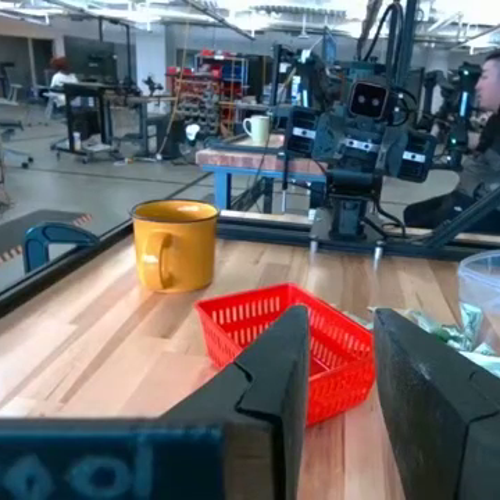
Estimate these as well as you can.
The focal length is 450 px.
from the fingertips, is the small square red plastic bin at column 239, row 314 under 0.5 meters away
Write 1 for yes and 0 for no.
1
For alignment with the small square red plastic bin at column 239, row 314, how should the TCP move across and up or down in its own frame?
left 0.077 meters, down 0.152 meters
